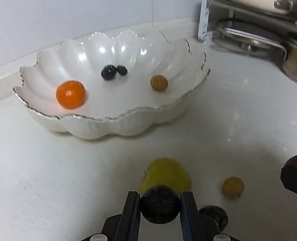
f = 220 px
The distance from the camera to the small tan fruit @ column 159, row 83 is 13.3 inches.
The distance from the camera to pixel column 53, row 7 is 14.0 inches.
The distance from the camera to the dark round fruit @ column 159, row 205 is 4.3 inches.
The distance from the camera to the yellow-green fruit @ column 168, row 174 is 7.2 inches.
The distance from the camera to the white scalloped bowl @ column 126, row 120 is 8.6 inches.
